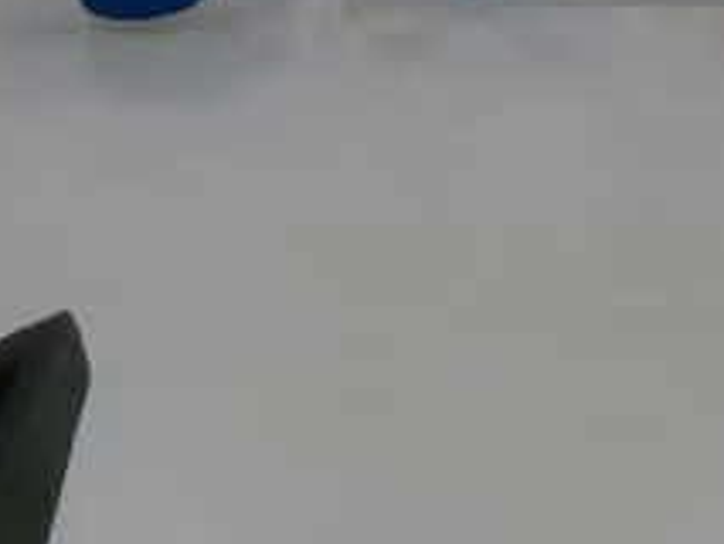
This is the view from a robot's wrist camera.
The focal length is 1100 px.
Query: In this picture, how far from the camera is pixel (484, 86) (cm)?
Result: 47.2
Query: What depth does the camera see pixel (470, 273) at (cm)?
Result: 37.0
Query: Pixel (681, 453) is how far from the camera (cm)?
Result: 29.9
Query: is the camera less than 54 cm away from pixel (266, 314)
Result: Yes.
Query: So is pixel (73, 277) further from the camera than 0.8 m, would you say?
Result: No.
